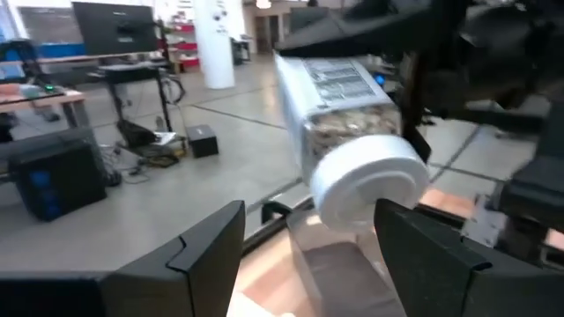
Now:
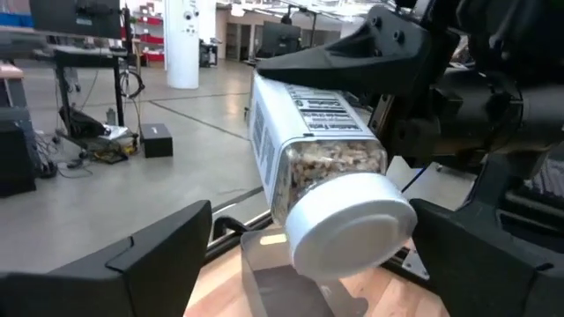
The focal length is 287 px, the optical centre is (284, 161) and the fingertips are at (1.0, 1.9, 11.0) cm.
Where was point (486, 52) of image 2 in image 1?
out of view
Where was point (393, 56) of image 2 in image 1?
[409, 10]
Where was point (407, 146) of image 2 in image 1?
[436, 101]
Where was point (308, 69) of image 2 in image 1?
[324, 40]
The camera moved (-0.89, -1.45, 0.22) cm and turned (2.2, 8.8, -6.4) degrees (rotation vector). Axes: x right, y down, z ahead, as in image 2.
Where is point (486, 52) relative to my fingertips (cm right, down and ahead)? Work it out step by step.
Same point in image 1: out of view, so can't triangulate
Estimated depth ≈ 18.7 cm
Right of the camera ≈ 13.4 cm
Down from the camera ≈ -7.2 cm
Offset = (right, down, depth) - fingertips = (13.4, -7.2, 18.7) - (1.0, 1.9, 11.0) = (12.4, -9.1, 7.7) cm
Between the fingers? no
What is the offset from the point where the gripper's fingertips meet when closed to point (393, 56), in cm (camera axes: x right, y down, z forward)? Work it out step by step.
Same point in image 1: (409, 10)
Lens distortion: small
Corrected for the turn = (409, 10) rotated by (-2.2, -8.8, 6.4) degrees = (372, 43)
Disparity in x = 372 - 393 = -21 px
Pixels from centre = 372 - 284 = 88 px
Depth = (focal length · move right - pixels from centre · move ahead) / disparity = (287 · (-0.89) - 88 · 0.22) / (-21) = (-255.43 - 19.36) / (-21) = -274.79 / (-21) = 13.1 cm
Right of the camera = (x - centre x) · depth / focal length = (393 - 284) · 13.1 / 287 = 5.0 cm
Down from the camera = (y - centre y) · depth / focal length = (56 - 161) · 13.1 / 287 = -4.8 cm
Offset = (right, down, depth) - fingertips = (5.0, -4.8, 13.1) - (1.0, 1.9, 11.0) = (4.0, -6.7, 2.1) cm
Between the fingers? no
